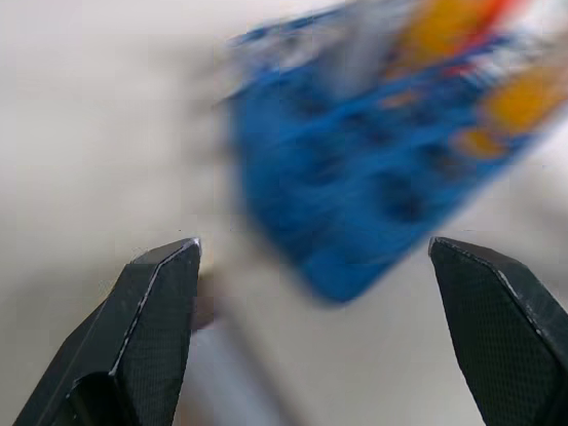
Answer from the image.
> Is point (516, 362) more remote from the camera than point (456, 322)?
no
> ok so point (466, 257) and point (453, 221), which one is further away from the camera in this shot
point (453, 221)
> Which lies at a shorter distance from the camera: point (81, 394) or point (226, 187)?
point (81, 394)
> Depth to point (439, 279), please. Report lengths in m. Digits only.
0.101
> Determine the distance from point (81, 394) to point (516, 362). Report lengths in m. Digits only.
0.069
